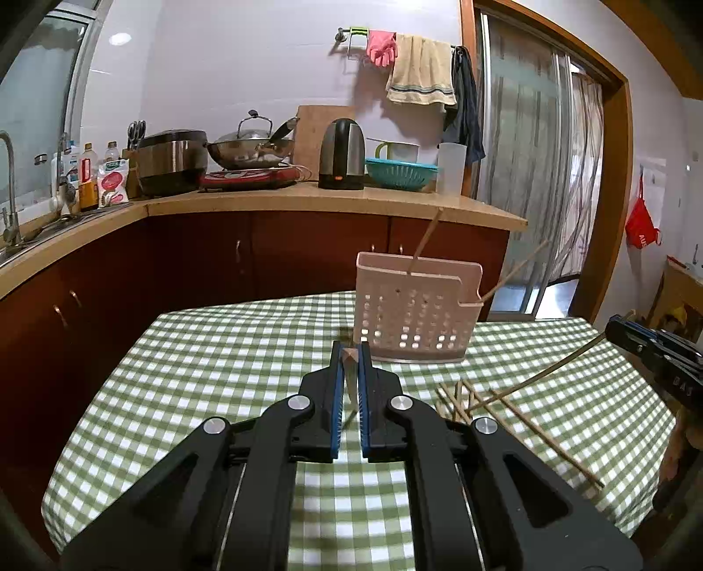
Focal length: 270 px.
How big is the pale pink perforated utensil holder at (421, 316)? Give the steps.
Real size: about 15.5 cm
Edges: (416, 361), (421, 257)
Apparent size = sqrt((421 - 416)^2 + (361 - 257)^2) = 104 px
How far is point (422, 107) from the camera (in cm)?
100.8
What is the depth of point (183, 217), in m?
0.648
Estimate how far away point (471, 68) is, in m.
0.835
